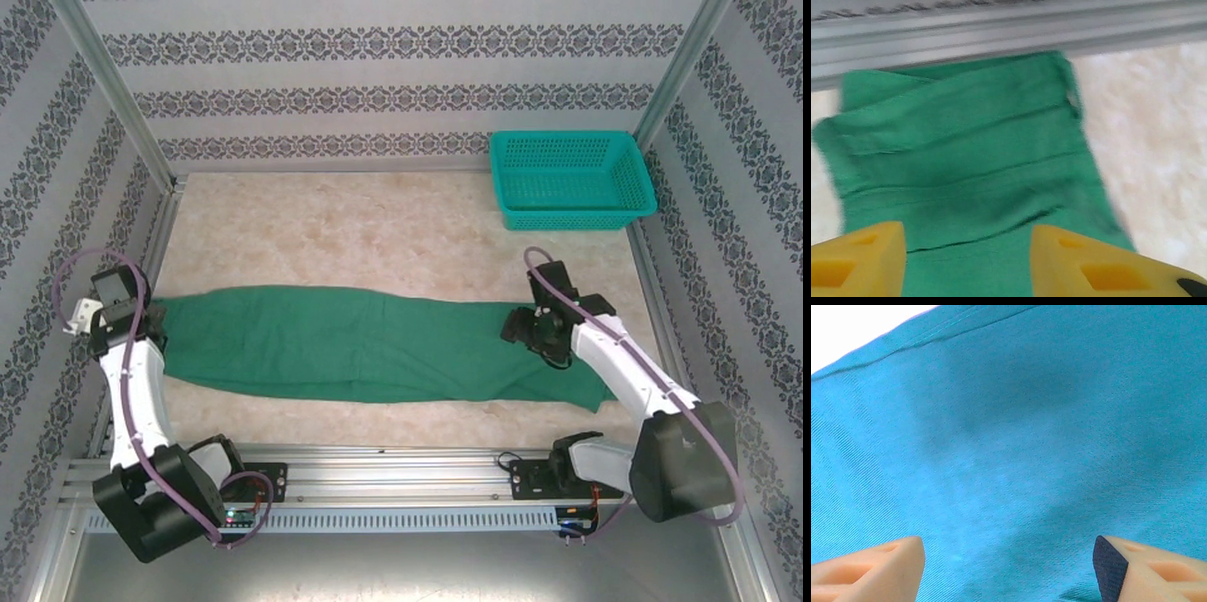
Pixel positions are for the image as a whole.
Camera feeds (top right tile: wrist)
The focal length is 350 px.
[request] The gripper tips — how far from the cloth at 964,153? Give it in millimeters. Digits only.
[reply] 153
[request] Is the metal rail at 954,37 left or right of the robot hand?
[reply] left
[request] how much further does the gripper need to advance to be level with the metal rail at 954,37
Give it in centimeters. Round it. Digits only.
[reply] 22
